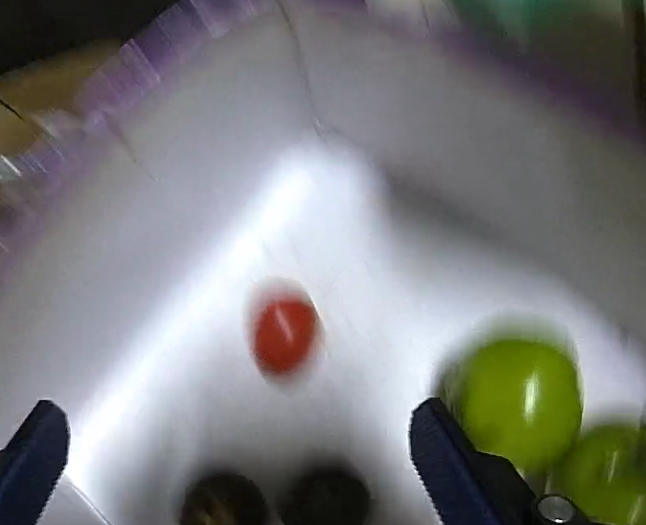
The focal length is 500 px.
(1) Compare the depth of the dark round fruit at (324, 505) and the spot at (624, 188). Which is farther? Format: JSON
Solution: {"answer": "dark round fruit at (324, 505)"}
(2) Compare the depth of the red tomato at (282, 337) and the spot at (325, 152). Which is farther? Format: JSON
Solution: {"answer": "spot at (325, 152)"}
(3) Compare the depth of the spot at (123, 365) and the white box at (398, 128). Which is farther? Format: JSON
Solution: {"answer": "spot at (123, 365)"}
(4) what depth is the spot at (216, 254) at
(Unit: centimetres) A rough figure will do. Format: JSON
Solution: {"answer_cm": 24}
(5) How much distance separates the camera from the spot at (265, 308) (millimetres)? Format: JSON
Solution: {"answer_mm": 208}
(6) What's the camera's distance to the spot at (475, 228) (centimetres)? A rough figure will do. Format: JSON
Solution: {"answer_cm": 21}
